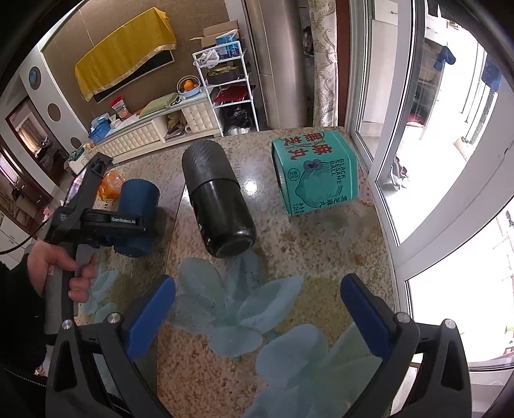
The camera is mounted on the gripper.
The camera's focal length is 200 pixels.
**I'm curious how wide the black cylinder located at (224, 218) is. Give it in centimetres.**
6.6

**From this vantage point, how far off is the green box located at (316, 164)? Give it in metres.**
0.200

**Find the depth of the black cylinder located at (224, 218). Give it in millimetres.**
223

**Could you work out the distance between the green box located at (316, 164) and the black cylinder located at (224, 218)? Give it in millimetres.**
119

